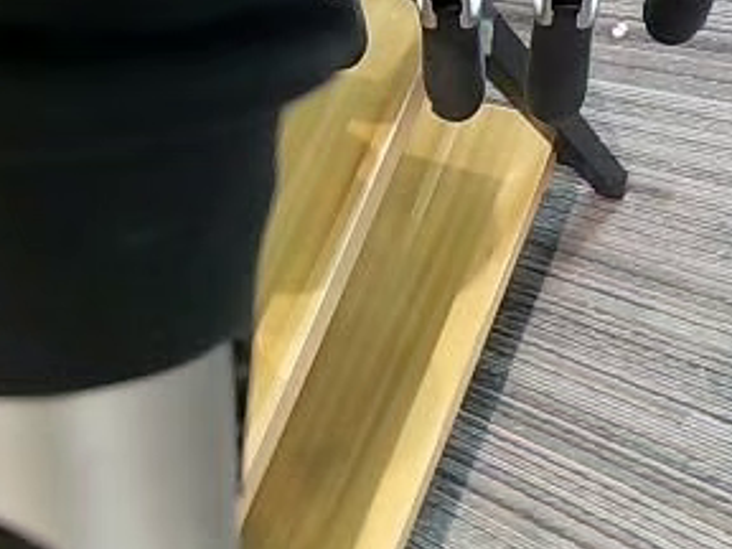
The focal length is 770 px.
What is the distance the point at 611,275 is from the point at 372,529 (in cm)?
26.0

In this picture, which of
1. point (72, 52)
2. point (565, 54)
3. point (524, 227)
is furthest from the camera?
point (524, 227)

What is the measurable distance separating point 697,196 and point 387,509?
1.084 ft

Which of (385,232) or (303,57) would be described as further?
(385,232)

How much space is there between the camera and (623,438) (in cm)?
57.4

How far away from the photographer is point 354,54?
0.061 meters

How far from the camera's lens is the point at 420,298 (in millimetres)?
572

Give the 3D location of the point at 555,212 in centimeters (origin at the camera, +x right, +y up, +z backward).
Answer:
(16.3, 5.3, -64.6)

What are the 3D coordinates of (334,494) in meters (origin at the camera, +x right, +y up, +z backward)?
(-0.018, -0.152, -0.578)

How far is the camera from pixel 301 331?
42.3cm

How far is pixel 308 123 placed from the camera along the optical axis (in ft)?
1.399

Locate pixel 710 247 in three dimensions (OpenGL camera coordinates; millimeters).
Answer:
(265, 19, -561)

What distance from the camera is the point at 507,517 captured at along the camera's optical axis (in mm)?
617

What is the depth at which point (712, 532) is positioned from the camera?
1.726 feet

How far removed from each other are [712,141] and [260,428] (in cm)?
40.7

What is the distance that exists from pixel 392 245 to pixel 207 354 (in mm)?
520

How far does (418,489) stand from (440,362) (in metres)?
0.087

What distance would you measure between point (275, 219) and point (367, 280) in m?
0.170

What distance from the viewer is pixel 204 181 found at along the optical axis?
0.055 meters

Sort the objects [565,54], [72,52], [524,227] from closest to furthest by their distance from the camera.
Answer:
[72,52], [565,54], [524,227]

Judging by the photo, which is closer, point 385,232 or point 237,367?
point 237,367

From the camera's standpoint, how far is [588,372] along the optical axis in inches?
23.69
